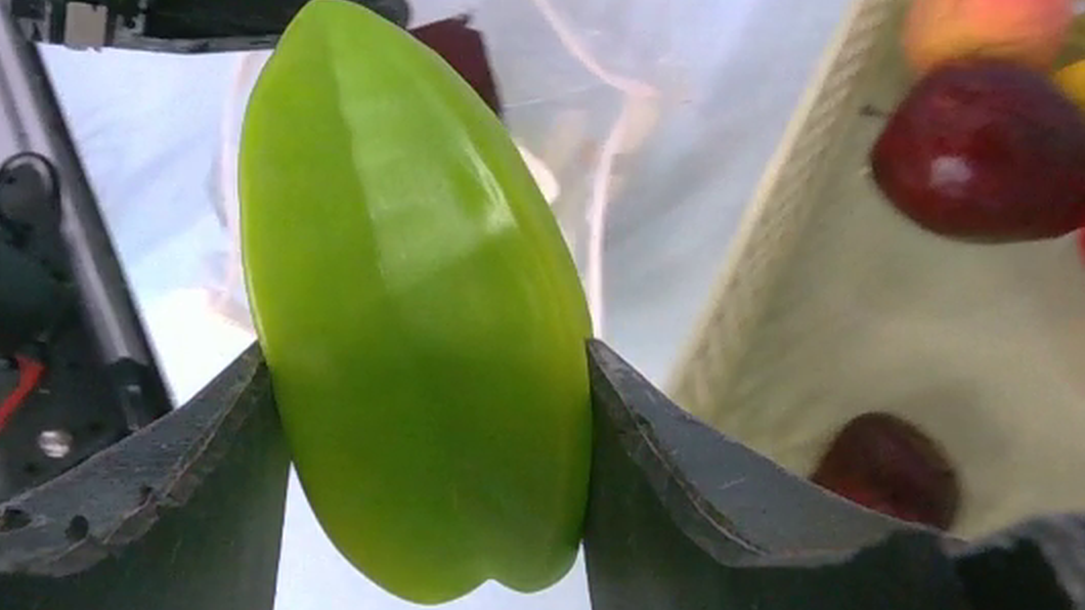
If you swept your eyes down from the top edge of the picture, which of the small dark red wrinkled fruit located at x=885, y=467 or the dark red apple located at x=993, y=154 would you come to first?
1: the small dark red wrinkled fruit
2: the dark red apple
2
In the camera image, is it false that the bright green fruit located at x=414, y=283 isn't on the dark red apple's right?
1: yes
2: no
2
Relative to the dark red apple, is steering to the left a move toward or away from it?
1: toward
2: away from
2
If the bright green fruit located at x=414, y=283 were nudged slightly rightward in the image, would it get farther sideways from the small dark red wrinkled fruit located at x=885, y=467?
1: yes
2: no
2
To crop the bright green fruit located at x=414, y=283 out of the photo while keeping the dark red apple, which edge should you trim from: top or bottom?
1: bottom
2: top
1
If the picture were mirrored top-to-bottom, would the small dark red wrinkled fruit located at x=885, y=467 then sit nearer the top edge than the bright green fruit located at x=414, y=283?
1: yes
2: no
1
